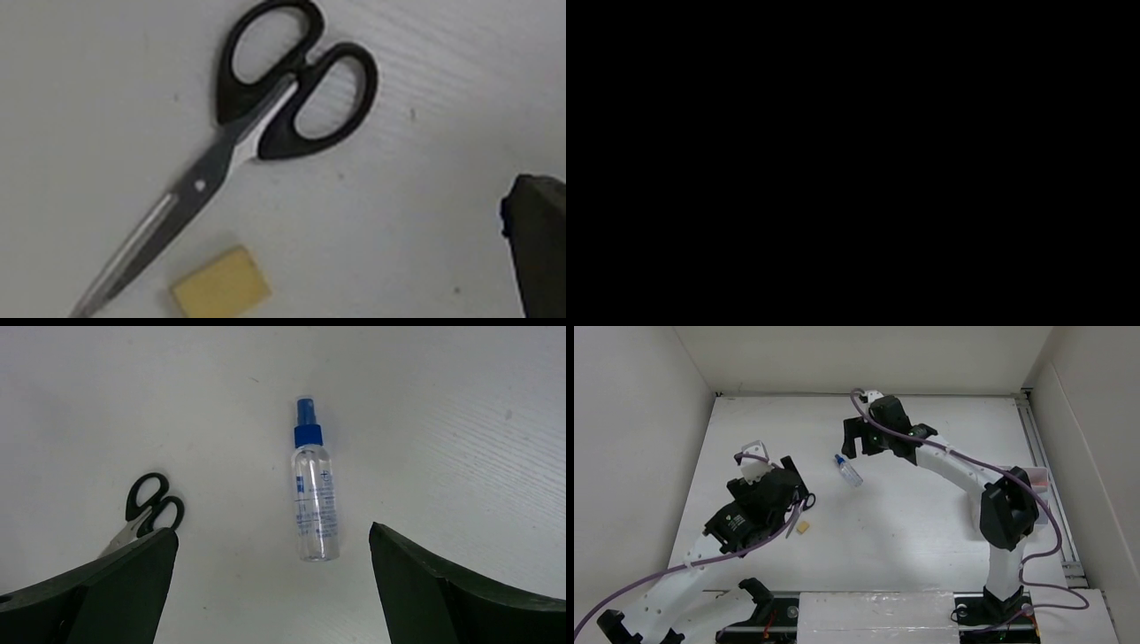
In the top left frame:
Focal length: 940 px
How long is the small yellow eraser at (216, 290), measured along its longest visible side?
about 3.4 cm
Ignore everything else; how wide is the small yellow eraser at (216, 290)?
about 2.2 cm
